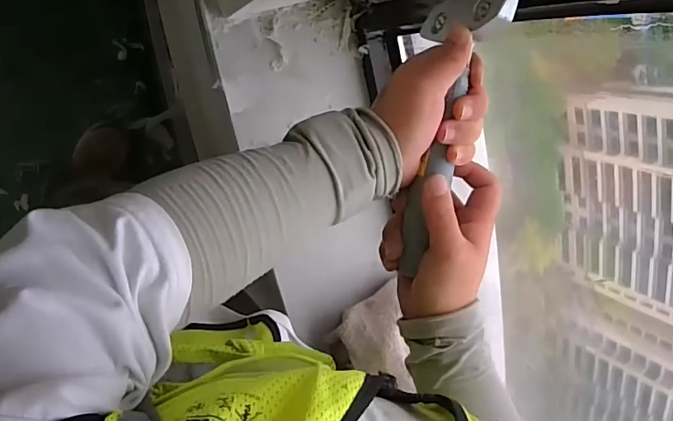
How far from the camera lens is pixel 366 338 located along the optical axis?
0.513 m

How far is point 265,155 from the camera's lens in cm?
29.1

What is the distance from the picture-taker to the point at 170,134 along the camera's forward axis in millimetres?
1055

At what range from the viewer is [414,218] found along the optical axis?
0.354 meters

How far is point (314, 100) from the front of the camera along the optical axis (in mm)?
510

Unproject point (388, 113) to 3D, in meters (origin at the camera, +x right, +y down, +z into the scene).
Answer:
(0.032, -0.061, 0.314)

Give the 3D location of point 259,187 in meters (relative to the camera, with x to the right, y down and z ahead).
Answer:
(-0.042, -0.012, 0.276)

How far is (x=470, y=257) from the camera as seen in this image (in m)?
0.330

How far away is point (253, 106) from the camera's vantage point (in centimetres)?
48.9

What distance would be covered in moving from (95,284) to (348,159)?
0.164 m

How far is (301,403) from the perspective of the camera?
208 millimetres

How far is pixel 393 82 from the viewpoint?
1.071 feet

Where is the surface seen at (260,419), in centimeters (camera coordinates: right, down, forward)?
(-3.0, 8.2, 18.8)
